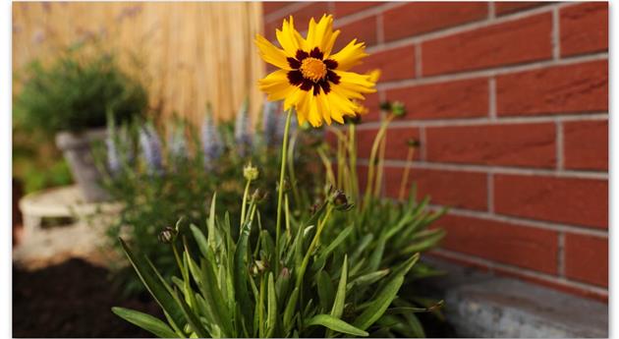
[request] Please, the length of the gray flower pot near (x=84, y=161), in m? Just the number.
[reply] 0.184
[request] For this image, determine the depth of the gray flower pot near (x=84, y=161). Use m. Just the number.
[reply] 2.368
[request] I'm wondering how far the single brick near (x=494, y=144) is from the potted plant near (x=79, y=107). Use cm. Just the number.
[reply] 125.8
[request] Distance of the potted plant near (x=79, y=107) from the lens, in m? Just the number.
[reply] 2.371
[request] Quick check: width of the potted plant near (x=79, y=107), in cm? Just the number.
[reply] 35.0
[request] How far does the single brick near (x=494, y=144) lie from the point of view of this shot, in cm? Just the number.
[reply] 150.8
